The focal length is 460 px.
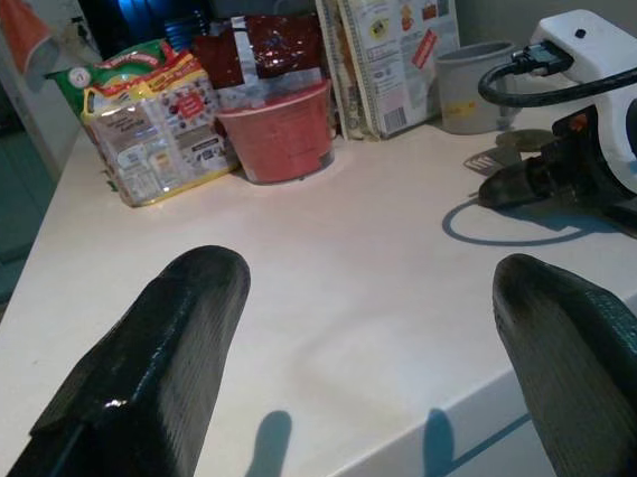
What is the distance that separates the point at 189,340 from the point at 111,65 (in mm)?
594

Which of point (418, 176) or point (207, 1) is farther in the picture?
point (207, 1)

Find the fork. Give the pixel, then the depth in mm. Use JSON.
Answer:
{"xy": [481, 165], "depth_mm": 406}

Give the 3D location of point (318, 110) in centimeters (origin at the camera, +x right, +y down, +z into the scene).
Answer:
(0.0, -13.0, 46.5)

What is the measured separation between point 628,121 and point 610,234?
0.07 metres

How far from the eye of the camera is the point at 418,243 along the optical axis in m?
0.31

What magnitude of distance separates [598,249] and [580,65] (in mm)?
102

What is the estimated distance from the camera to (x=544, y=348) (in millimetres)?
79

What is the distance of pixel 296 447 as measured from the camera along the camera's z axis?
0.19 m

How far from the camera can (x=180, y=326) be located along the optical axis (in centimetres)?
7.0

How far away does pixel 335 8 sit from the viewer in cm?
48.5

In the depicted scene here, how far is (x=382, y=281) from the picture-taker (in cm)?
28.4

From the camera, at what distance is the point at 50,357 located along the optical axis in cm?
29.5

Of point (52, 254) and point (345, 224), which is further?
point (52, 254)

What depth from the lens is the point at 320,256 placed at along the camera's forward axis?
33.1 cm

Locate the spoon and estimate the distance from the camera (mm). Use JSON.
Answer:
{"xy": [516, 139], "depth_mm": 437}

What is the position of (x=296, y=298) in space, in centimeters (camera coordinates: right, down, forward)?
(-1.4, 3.8, 29.1)

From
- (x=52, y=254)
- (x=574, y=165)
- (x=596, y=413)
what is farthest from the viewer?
(x=52, y=254)

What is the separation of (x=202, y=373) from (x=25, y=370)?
10.79 inches
